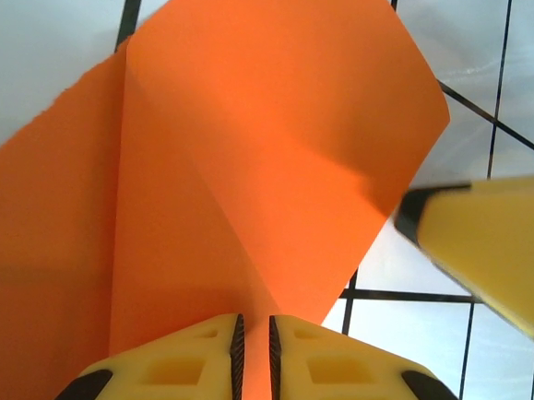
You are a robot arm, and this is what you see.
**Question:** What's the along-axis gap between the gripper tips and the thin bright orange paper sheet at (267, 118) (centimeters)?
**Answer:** 4.5 cm

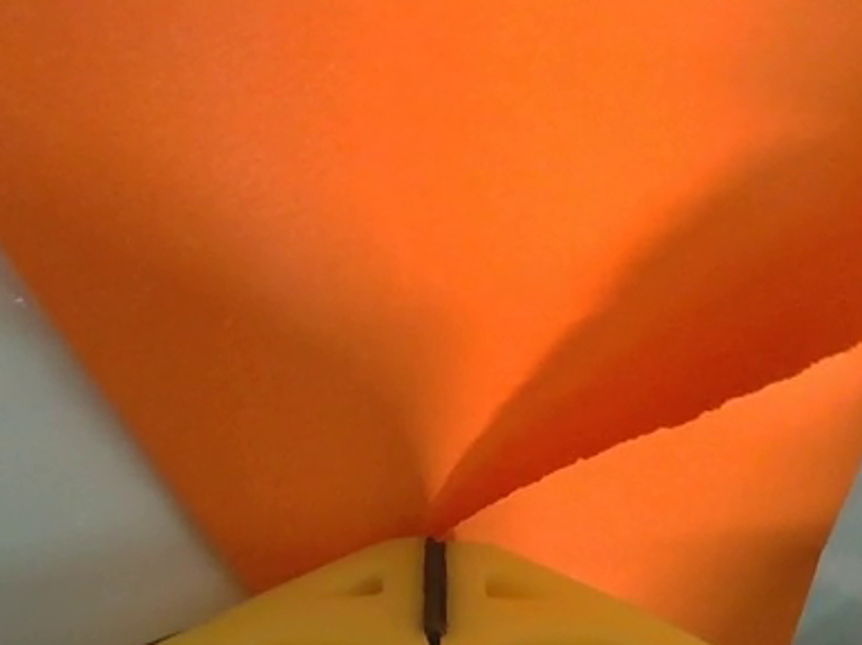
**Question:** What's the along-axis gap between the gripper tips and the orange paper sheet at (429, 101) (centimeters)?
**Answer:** 1.9 cm

